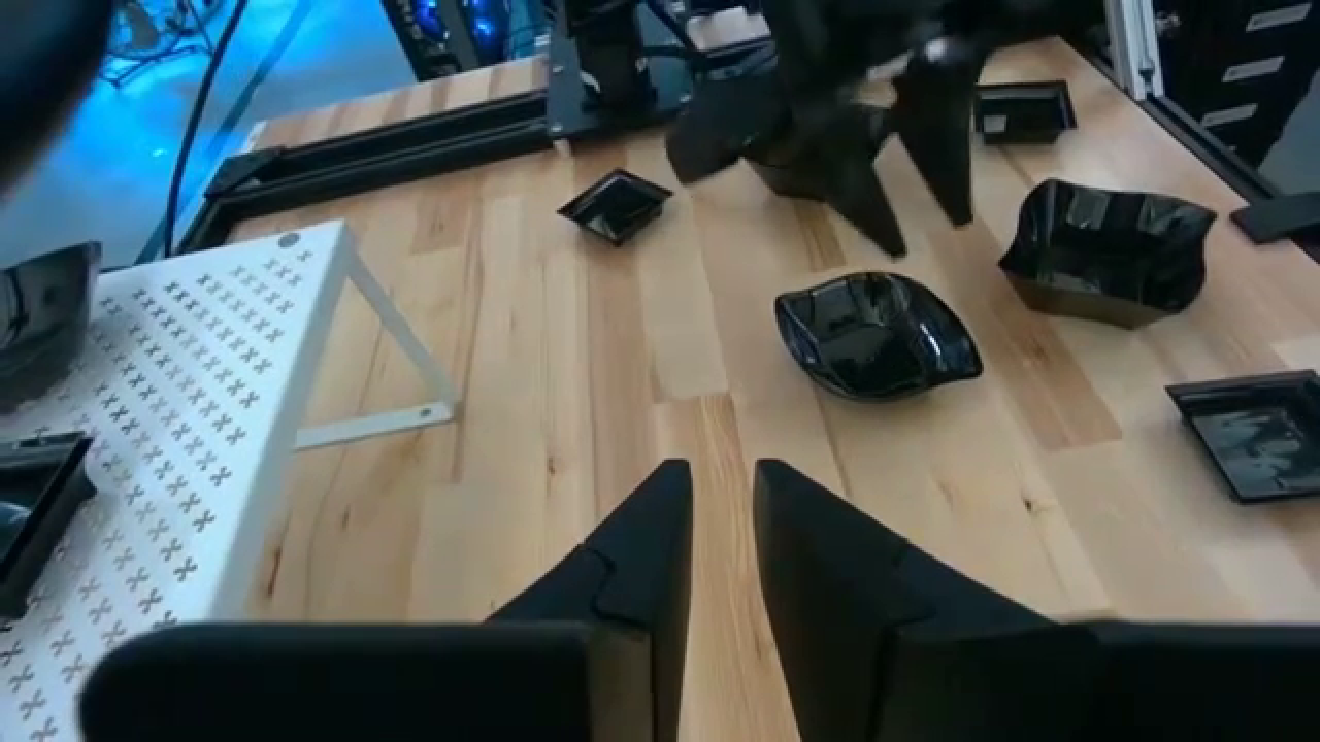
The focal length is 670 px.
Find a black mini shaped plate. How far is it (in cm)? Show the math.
Location: (877, 339)
Opposite edges: (794, 360), (953, 314)
Apparent size = √((953 − 794)² + (360 − 314)²) = 166 px
Physical size ≈ 8.5 cm
Distance from the camera = focal length × physical size / apparent size = 670 × 8.5 / 166 = 34.3 cm
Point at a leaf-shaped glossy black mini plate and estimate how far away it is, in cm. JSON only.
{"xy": [1102, 264], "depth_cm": 37.1}
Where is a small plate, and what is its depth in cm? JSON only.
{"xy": [1252, 413], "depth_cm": 30.0}
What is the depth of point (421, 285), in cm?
48.5
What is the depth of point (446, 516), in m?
0.354
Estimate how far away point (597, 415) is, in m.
0.379
